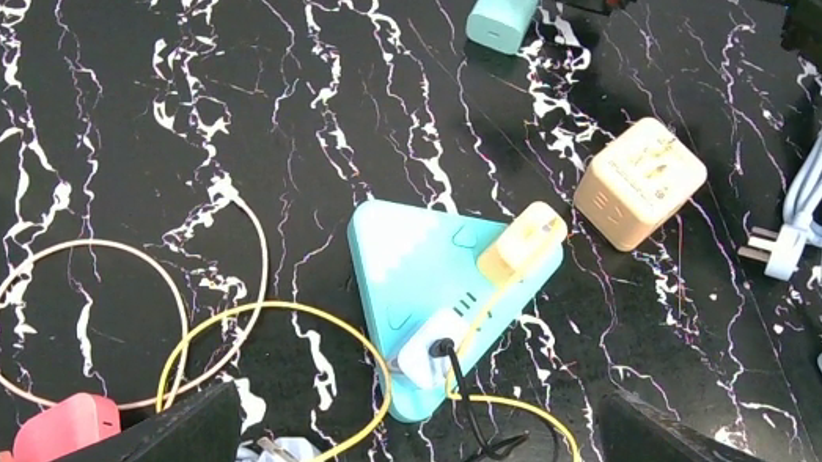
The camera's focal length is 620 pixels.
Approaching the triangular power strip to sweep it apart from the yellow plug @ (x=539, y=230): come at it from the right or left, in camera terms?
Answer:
Right
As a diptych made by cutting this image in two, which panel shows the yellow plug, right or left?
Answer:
Right
